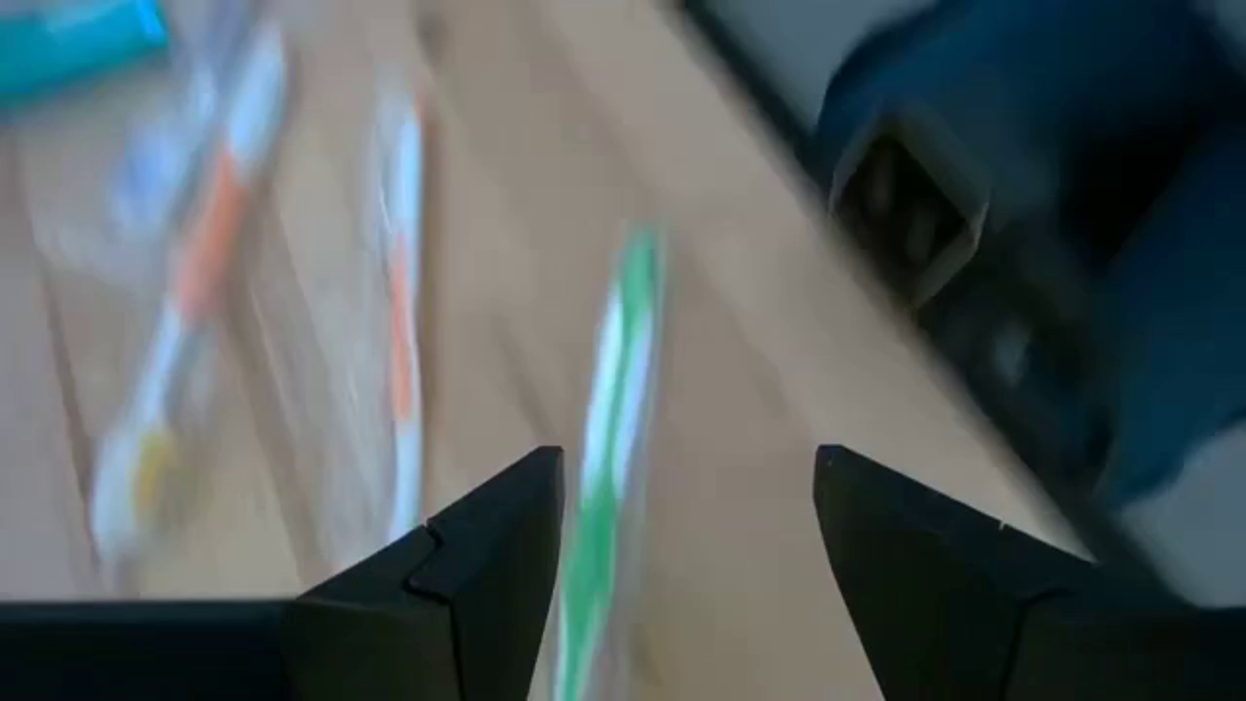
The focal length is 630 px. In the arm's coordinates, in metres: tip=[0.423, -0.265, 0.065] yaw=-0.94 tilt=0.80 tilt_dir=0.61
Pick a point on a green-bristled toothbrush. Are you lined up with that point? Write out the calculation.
Green-bristled toothbrush: pixel (612, 485)
Where the gripper would land if lowered straight down: (661, 535)
Gap right in the picture: about -0.013 m
Gap up in the picture: about 0.013 m
Picture right, in the arm's axes = (cos(yaw), sin(yaw)) = (cos(-0.94), sin(-0.94)) = (0.590, -0.808)
Picture up, in the arm's axes = (-sin(yaw), cos(yaw)) = (0.808, 0.590)
Move = gap right * picture right + gap up * picture up = -0.013 * (0.590, -0.808) + 0.013 * (0.808, 0.590) = (0.003, 0.018) m
Goal = tip + move = (0.423, -0.265) + (0.003, 0.018) = (0.426, -0.247) m
Distance to move = sqrt(0.003^2 + 0.018^2) = 0.018 m
Lined up (within 0.02 m)? 0.018 < 0.02, so yes
